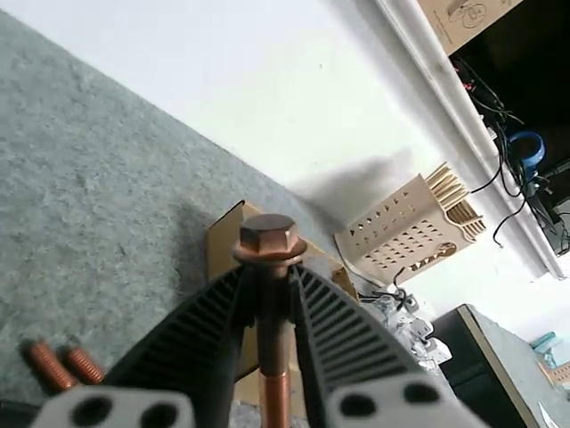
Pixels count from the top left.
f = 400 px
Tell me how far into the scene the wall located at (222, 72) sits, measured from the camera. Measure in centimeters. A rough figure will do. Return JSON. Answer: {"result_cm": 43}
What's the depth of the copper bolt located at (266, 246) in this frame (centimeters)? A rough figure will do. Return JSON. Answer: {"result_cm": 11}
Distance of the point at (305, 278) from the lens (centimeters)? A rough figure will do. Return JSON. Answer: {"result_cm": 11}
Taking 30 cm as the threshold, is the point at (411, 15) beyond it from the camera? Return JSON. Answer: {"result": true}
